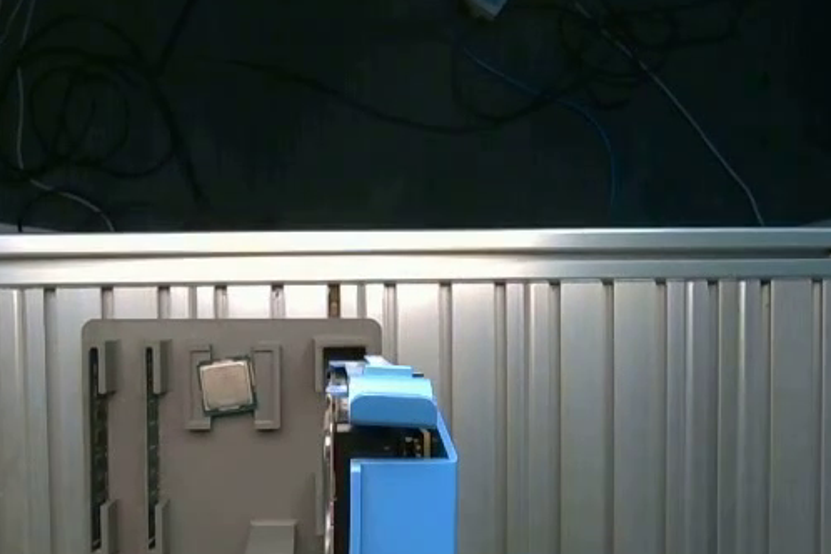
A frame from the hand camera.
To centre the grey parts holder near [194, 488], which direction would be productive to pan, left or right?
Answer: left
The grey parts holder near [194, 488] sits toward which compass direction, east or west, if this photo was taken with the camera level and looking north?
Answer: west
